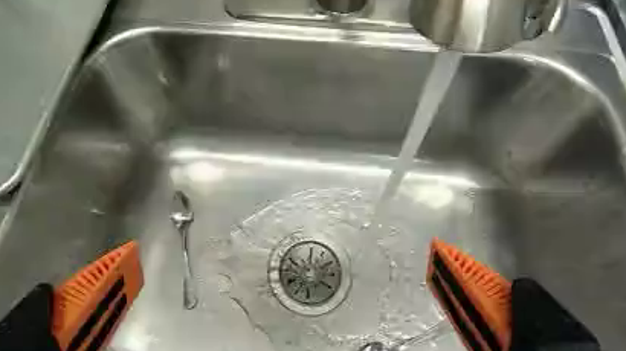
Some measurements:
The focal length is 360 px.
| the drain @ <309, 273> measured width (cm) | 10.7 |
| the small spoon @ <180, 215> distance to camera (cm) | 52.0 |
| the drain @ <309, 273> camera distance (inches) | 19.7 |
